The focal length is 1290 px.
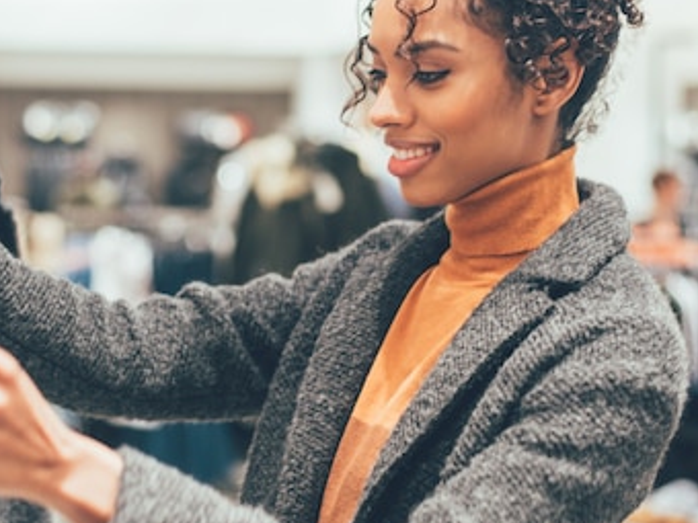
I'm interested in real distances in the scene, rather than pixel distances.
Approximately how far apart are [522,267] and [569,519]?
0.29 metres

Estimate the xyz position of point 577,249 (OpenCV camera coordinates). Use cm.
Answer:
(21, -1, 122)

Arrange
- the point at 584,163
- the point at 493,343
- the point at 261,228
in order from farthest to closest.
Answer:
1. the point at 584,163
2. the point at 261,228
3. the point at 493,343

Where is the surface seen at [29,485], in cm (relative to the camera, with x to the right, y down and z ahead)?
(-20, 14, 78)

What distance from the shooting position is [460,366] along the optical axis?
1172 millimetres

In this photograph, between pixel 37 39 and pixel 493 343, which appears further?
pixel 37 39

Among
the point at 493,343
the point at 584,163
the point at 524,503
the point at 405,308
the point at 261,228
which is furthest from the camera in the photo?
the point at 584,163

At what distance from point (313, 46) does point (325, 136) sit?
648cm

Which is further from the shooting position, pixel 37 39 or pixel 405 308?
pixel 37 39

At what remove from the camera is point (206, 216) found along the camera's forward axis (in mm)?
11800

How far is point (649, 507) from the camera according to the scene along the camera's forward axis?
3.95m

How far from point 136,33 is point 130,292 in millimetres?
5678

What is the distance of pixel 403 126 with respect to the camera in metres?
1.23

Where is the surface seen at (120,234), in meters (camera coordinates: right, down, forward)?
(-1.09, -0.13, 6.08)

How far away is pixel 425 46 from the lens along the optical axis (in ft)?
3.90

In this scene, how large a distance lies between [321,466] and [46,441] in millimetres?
525

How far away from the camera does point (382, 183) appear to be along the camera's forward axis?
5.63 meters

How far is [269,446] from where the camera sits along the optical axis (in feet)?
4.49

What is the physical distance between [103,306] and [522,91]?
1.57 feet

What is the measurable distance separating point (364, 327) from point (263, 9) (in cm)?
902

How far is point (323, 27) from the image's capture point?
10837 mm

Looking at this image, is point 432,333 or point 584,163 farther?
point 584,163

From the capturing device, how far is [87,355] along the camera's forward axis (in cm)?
129
